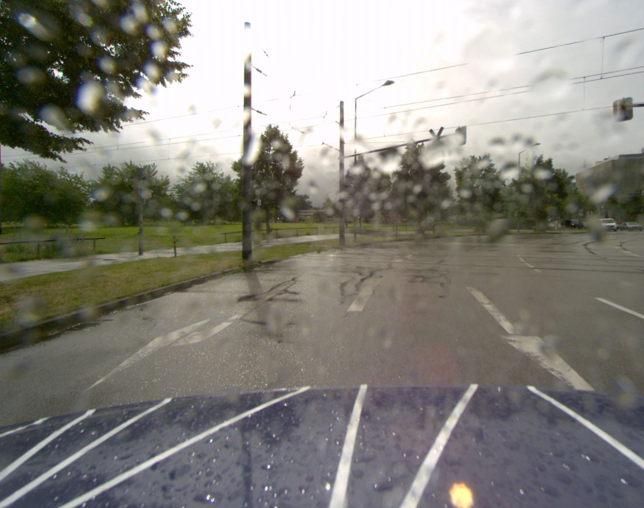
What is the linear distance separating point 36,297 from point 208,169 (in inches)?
1967

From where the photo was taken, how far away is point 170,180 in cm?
5335

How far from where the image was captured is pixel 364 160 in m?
36.6

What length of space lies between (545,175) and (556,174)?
99.9 inches

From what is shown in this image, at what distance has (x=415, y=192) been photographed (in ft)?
92.5

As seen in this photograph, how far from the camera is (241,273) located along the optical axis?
34.5ft

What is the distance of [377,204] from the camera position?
35500mm

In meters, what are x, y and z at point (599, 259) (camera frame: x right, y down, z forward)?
(10.93, 0.24, 11.54)

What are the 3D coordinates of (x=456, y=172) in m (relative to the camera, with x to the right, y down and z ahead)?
(16.07, -9.70, 36.18)

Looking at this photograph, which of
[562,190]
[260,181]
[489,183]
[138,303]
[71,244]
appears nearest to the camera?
[138,303]

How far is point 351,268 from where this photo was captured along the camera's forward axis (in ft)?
36.2

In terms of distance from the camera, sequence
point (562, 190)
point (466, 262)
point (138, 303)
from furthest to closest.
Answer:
point (562, 190) > point (466, 262) > point (138, 303)

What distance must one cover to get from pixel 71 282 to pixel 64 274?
237 centimetres

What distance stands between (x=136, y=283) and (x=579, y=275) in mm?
11836

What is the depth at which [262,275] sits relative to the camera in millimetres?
10206

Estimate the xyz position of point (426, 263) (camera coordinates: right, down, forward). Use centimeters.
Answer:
(392, 35, 1169)

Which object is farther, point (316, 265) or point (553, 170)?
point (553, 170)

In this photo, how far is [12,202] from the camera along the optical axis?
4478 centimetres

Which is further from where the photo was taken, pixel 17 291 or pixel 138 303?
pixel 17 291

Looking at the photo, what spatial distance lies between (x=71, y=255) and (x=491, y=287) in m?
16.2

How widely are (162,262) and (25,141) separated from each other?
710 cm

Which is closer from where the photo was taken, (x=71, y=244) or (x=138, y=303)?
(x=138, y=303)

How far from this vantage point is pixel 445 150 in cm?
1564
